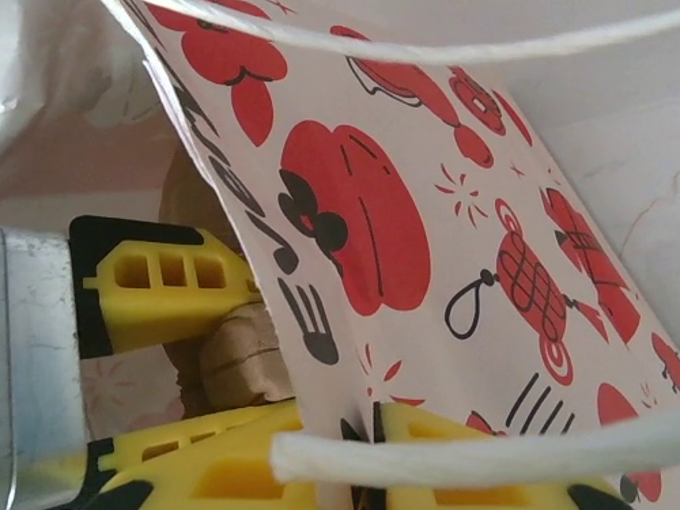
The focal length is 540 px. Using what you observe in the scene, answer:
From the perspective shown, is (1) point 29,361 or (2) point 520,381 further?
(2) point 520,381

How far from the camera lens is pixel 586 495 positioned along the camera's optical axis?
0.062 m

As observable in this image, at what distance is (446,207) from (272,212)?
0.078 meters

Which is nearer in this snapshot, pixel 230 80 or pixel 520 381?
pixel 230 80

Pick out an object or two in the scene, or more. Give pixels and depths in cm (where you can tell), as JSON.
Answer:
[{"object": "white string handle", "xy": [463, 53]}, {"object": "printed bag wall", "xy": [381, 221], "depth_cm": 14.0}]

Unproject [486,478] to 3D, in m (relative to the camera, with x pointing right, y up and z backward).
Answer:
(0.018, -0.028, -0.067)

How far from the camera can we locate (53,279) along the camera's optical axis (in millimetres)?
80

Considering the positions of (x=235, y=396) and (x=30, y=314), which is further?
(x=235, y=396)

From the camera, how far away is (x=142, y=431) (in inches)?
5.31

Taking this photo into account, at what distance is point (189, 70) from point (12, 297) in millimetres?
57

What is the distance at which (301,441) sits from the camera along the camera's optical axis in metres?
0.073

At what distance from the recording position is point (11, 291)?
7.5cm

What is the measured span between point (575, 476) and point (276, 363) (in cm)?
10.3

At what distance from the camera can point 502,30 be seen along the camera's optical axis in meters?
0.320

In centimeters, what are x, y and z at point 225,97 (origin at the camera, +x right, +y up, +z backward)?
(-2.4, 3.4, -11.3)

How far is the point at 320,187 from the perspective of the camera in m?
0.125

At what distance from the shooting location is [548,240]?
21.3cm

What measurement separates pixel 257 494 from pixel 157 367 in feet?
0.411
